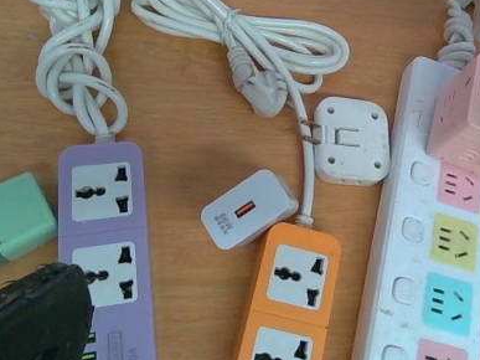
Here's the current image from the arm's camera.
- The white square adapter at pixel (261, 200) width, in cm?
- 3.0 cm or so.
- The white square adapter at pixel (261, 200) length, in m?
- Looks like 0.052 m.
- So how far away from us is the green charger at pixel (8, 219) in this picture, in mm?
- Its depth is about 275 mm.
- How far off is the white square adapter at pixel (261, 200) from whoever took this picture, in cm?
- I'd say 28.4 cm.
